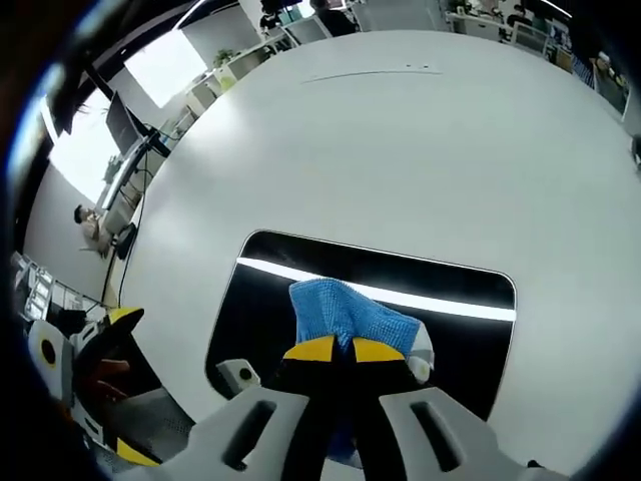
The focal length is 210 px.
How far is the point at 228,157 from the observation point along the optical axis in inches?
11.49

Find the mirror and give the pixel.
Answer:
[456,291]

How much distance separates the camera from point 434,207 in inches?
6.13

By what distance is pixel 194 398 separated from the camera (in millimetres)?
143

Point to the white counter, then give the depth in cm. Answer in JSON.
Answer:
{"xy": [402, 150], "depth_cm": 19.1}

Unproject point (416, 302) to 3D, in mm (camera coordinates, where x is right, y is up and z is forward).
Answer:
(55, -38, 126)

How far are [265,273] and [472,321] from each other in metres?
0.162

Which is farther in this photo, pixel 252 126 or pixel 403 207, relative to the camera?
pixel 252 126

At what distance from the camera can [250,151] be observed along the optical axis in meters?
0.275

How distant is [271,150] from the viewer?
25.7cm

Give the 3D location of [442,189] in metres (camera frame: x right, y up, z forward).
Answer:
(0.095, 0.047, 0.160)

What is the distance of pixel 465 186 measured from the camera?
0.154 meters

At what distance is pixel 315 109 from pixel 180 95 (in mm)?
4668

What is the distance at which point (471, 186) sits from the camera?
0.500 feet

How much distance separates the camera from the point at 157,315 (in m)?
0.206

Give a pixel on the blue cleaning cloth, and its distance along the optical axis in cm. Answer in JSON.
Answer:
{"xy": [346, 313], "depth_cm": 11.3}

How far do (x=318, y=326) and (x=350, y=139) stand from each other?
0.199 m

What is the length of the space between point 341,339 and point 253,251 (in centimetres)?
12.2

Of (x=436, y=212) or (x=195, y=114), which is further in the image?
(x=195, y=114)

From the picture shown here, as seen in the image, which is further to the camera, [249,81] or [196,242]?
[249,81]
